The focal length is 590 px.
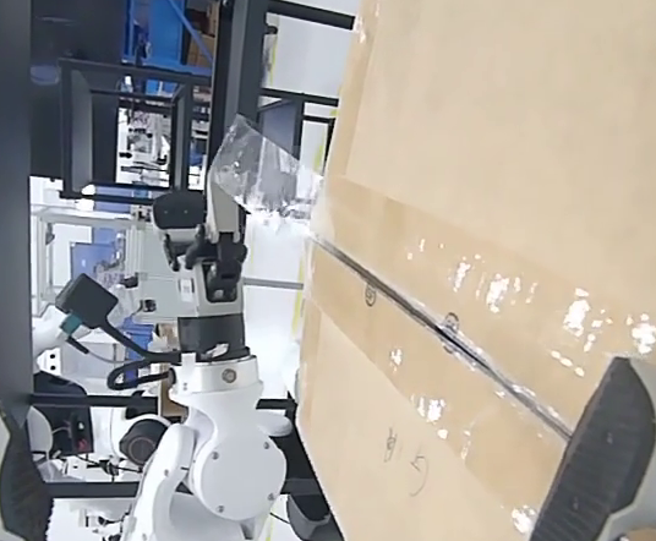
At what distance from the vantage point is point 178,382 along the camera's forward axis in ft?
1.579

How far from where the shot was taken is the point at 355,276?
0.887 ft

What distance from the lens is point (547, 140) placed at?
0.155 meters

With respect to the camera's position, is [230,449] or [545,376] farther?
[230,449]

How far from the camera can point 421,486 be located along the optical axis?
0.205m

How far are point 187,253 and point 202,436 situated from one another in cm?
14.5

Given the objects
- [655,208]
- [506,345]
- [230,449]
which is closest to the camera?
[655,208]

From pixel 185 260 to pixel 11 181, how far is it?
50.8cm

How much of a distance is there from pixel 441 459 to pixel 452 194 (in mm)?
88

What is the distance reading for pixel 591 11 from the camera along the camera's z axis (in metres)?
0.142

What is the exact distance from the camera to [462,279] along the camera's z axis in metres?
0.188

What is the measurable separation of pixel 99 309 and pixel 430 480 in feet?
1.066

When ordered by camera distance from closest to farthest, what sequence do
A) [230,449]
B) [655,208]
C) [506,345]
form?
[655,208], [506,345], [230,449]

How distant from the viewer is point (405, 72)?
0.772 feet

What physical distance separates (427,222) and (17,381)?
881 mm

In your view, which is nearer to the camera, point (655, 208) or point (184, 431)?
point (655, 208)

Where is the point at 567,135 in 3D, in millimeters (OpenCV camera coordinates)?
(59, -33, 148)

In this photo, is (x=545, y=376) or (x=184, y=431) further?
(x=184, y=431)

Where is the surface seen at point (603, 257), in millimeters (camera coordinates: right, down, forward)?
(63, -2, 134)

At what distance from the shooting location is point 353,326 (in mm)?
271

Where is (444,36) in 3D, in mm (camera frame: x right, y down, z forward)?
(40, -79, 208)

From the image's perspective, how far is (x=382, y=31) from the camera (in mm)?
258

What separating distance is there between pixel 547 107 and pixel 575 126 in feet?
0.042
